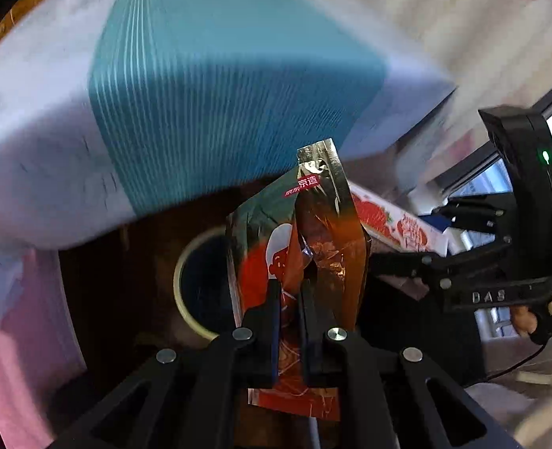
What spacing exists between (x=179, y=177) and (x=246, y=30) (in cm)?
12.1

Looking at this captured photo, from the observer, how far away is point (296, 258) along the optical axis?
0.119 m

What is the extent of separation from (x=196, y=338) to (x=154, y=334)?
0.408 feet

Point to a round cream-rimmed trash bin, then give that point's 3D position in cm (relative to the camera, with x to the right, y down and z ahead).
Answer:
[184, 274], at (-18.4, 9.9, 45.7)

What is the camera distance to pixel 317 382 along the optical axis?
0.204 ft

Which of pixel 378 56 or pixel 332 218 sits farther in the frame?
pixel 378 56

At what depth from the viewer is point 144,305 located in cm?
61.4

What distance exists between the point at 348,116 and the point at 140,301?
0.702m

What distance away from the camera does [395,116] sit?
0.759 ft

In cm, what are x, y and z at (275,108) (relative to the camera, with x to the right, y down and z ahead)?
(-0.1, -7.9, 15.4)

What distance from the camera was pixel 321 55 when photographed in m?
0.141

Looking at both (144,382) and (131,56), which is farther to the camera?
(131,56)

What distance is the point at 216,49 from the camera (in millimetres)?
116

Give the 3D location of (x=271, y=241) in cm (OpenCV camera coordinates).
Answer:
(-0.2, 0.9, 12.9)

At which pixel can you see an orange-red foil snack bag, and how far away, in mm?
[316, 251], 118 mm

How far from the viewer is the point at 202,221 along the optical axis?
2.489 feet

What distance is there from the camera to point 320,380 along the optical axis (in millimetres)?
62

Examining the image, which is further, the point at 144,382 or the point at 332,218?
the point at 332,218
